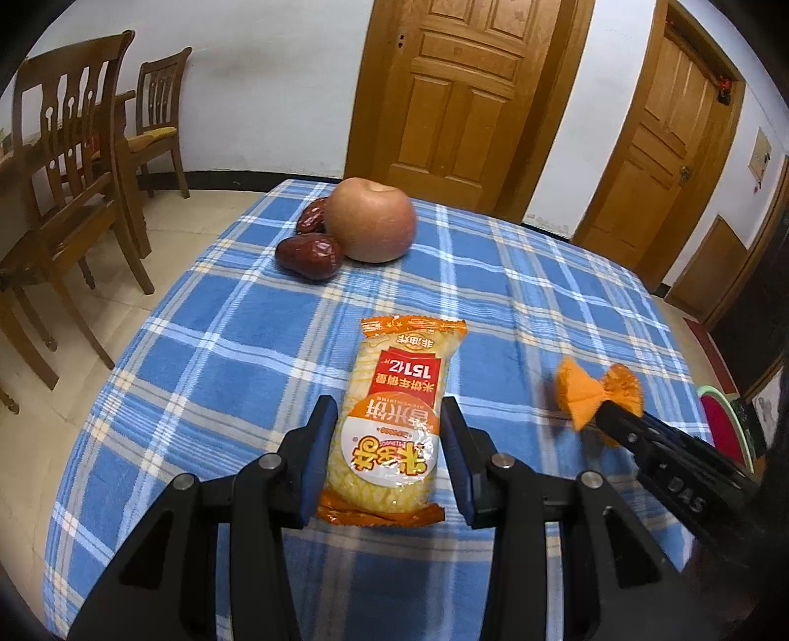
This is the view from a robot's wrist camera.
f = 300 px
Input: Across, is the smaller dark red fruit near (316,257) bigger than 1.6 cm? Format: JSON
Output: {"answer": true}
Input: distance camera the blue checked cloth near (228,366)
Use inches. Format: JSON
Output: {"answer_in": 6.3}
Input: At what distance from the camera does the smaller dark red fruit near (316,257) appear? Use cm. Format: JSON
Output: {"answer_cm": 20.5}
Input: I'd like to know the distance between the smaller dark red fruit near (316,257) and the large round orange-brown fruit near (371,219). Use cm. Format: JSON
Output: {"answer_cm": 4.8}
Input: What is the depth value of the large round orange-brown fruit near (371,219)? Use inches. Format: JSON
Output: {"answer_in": 8.2}
